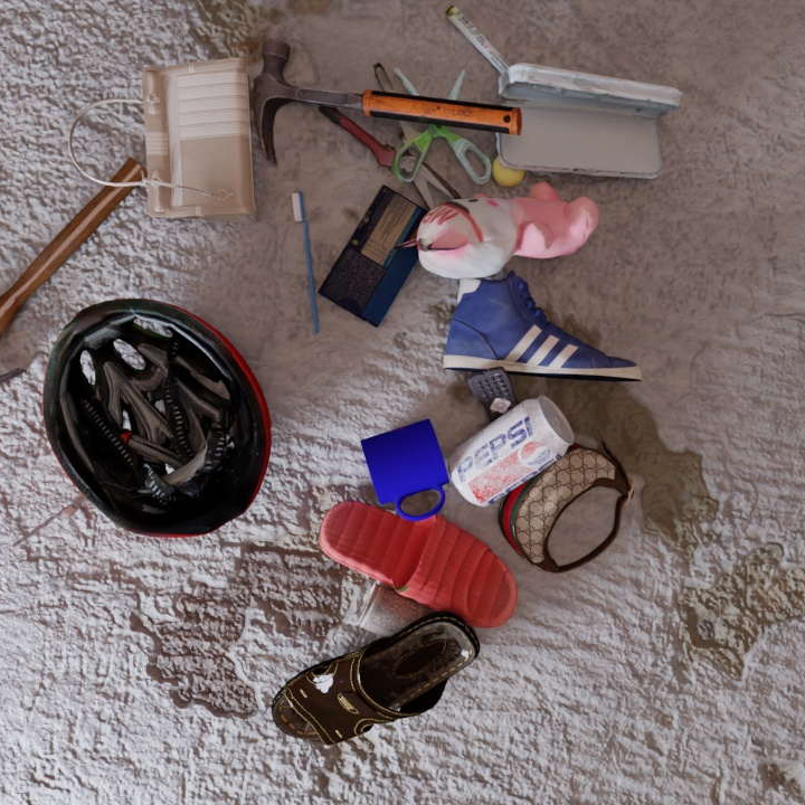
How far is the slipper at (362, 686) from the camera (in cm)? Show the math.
Opposite edges: (278, 727), (477, 639)
True size across the view ≈ 24.7 cm
Size in pixels = √((477 - 278)² + (727 - 639)²) = 218 px
Focal length ≈ 1030 px
Distance = focal length × true size / size in pixels = 1030 × 24.7 / 218 = 116.7 cm
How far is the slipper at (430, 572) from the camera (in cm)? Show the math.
Opposite edges: (327, 511), (516, 606)
True size across the view ≈ 24.5 cm
Size in pixels = √((516 - 327)² + (606 - 511)²) = 212 px
Distance = focal length × true size / size in pixels = 1030 × 24.5 / 212 = 119.0 cm
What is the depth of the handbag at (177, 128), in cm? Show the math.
Opposite edges: (67, 138), (252, 138)
True size across the view ≈ 20.7 cm
Size in pixels = 252 - 67 = 185 px
Distance = focal length × true size / size in pixels = 1030 × 20.7 / 185 = 115.2 cm
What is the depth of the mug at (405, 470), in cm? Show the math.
Opposite edges: (393, 429), (423, 520)
True size across the view ≈ 11.0 cm
Size in pixels = √((423 - 393)² + (520 - 429)²) = 96 px
Distance = focal length × true size / size in pixels = 1030 × 11.0 / 96 = 118.0 cm
